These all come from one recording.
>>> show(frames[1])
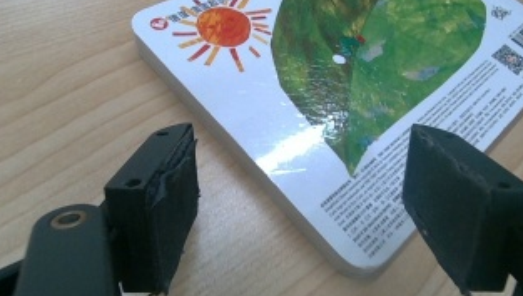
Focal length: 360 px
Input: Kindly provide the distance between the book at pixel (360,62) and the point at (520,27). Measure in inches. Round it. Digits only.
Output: 4
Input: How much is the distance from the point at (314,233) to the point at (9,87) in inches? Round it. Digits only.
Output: 5
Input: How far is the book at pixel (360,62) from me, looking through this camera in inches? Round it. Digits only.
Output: 6
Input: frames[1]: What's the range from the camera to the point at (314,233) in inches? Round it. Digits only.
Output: 4
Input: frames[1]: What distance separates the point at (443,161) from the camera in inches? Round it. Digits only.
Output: 3
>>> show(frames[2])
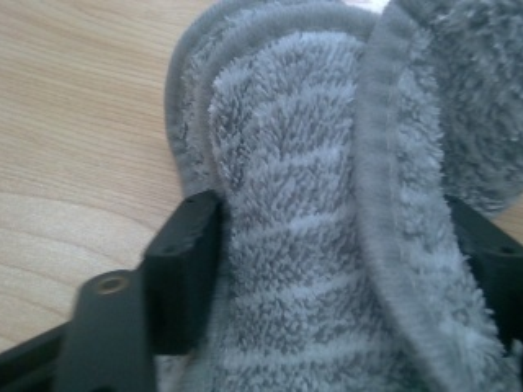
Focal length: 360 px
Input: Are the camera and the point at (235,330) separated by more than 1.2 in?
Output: Yes.
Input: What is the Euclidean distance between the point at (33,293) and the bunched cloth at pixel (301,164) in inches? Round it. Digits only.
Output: 3
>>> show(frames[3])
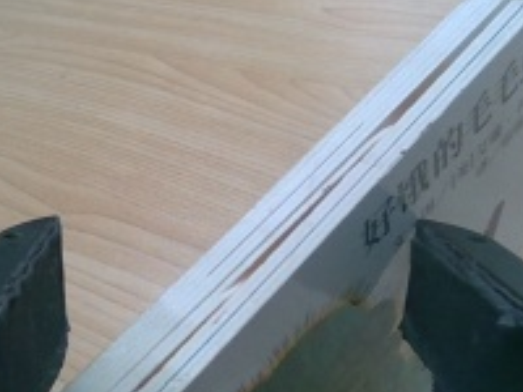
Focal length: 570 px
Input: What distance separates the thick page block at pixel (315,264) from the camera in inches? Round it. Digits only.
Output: 3
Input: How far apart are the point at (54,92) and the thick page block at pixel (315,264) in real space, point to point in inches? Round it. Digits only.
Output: 12
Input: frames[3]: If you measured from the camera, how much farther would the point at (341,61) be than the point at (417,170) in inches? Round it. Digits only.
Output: 8
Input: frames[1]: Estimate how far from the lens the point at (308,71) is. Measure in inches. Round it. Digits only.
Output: 6
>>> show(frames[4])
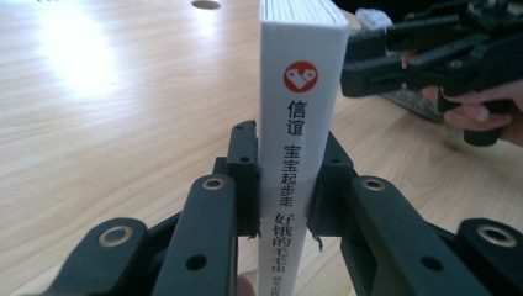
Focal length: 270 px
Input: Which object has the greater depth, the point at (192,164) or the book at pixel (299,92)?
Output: point at (192,164)
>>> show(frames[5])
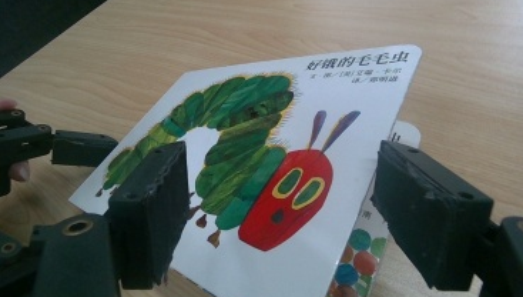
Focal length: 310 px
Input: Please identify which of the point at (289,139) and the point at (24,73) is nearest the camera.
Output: point at (289,139)
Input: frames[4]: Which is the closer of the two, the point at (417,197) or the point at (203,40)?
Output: point at (417,197)
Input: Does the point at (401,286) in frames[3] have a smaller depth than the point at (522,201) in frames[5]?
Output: Yes.
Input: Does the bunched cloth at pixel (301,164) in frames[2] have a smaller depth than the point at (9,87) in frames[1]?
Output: Yes.
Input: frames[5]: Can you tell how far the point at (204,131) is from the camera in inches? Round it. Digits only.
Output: 7
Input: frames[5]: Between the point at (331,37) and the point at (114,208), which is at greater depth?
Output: point at (331,37)
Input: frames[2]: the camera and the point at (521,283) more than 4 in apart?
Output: No.
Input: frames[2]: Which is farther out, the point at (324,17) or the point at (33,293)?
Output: point at (33,293)
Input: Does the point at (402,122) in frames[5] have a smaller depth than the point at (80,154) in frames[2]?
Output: No.
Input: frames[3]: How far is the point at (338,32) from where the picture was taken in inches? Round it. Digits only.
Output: 12
